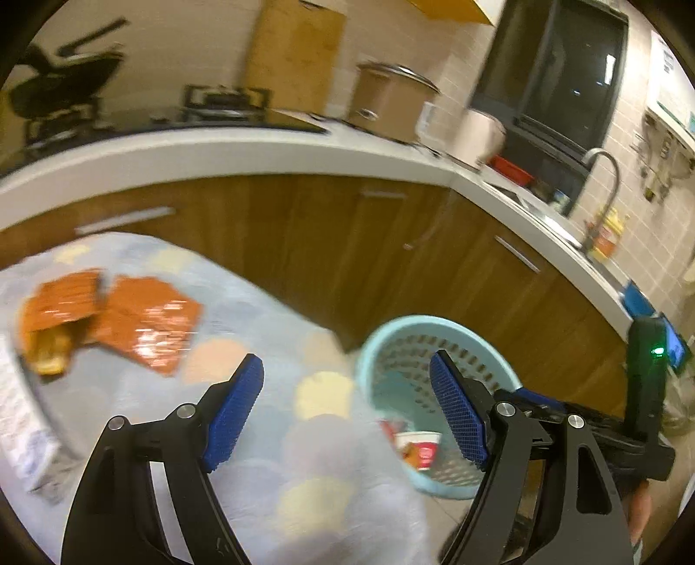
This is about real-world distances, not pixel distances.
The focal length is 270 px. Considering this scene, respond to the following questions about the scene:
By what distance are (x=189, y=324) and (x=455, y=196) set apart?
0.71 meters

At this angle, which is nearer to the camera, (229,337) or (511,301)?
(229,337)

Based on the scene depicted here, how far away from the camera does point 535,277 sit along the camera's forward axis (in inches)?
21.81

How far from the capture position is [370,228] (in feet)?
2.02

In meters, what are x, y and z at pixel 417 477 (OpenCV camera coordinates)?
(0.067, 0.182, 0.202)

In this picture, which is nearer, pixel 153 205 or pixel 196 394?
pixel 196 394

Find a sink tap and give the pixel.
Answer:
[617,179]

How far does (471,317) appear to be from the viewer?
2.405ft

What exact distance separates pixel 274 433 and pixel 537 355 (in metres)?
0.72

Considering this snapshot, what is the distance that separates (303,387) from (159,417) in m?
0.12

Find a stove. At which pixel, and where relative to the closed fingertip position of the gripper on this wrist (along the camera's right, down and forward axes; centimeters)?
(226, 104), offset (-26.3, -43.4, 30.6)

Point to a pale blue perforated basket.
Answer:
[434,326]

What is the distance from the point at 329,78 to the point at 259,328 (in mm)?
948

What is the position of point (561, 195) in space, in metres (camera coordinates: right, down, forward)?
(0.938, -0.403, 0.834)

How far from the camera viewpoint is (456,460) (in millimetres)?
358

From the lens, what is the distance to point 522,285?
58.8 centimetres

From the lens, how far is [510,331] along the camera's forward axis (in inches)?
25.26

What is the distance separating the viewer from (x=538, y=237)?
516 millimetres

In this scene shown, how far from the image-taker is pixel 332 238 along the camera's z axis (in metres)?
0.56

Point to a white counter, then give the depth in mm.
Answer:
(216, 152), 281 mm

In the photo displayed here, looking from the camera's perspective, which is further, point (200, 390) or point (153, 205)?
point (153, 205)

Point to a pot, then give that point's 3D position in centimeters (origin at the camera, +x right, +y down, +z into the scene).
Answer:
(391, 100), at (12.6, -53.8, 62.5)

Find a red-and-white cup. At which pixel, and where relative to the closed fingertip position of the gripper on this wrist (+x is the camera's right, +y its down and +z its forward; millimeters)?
(419, 447), offset (126, 246, 265)
